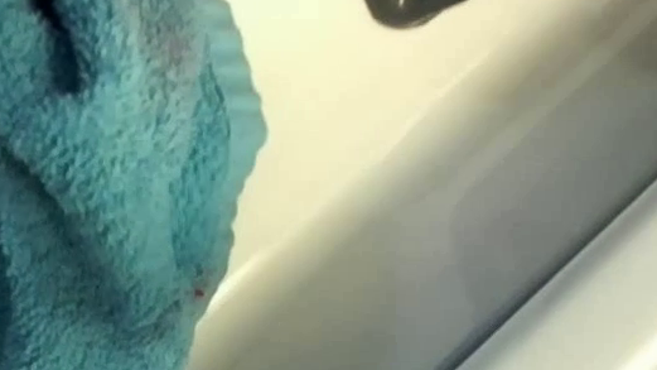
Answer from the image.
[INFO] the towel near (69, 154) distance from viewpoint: 205 millimetres
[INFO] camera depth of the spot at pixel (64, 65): 208 millimetres
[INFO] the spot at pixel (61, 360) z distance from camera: 224 millimetres
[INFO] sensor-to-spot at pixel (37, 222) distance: 216 millimetres
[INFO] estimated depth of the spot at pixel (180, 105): 225 millimetres
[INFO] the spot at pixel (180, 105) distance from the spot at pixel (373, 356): 128 millimetres
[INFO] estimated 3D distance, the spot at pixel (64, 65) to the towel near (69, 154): 21 millimetres
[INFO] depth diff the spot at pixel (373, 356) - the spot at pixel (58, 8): 106 millimetres
